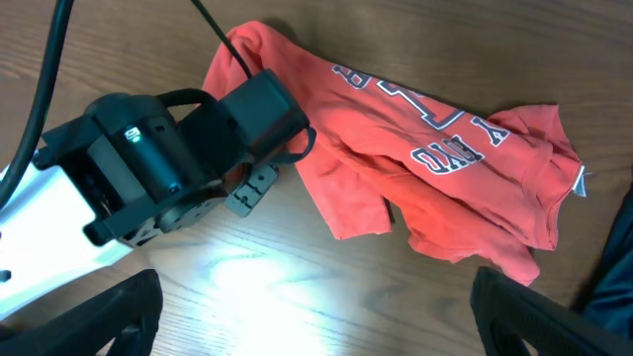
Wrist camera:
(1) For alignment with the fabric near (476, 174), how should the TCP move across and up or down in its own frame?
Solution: right: 0.190m, then down: 0.083m
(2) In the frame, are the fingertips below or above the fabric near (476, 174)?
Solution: below
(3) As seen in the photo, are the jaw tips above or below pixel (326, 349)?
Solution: above
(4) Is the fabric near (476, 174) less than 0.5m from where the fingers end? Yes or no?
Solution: yes
